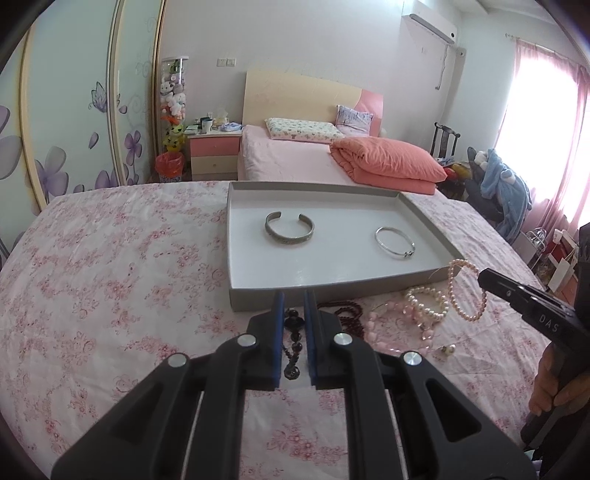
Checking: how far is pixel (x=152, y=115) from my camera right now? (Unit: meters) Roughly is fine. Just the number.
1.6

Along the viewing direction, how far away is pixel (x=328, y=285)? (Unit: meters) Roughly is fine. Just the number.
0.2

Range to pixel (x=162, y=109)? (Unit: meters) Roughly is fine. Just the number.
1.5

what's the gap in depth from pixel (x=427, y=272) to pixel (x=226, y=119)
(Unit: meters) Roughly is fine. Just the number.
1.6

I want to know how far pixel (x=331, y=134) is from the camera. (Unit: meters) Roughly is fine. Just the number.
1.8

